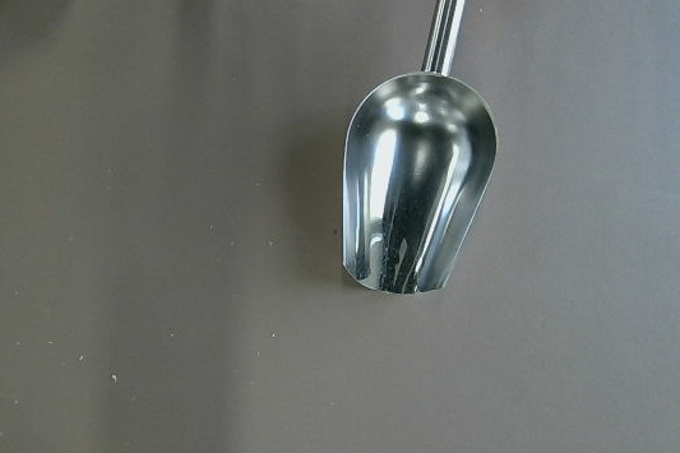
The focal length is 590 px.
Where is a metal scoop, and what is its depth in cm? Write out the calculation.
Position in the image: (420, 142)
Opposite edges: (369, 94), (493, 125)
Apparent size = sqrt((493 - 369)**2 + (125 - 94)**2) = 128 px
Real size ~ 8.0 cm
Distance from the camera = focal length * real size / apparent size = 590 * 8.0 / 128 = 36.9 cm
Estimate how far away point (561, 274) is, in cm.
40.9
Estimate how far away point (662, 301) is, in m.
0.407
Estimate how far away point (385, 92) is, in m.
0.376
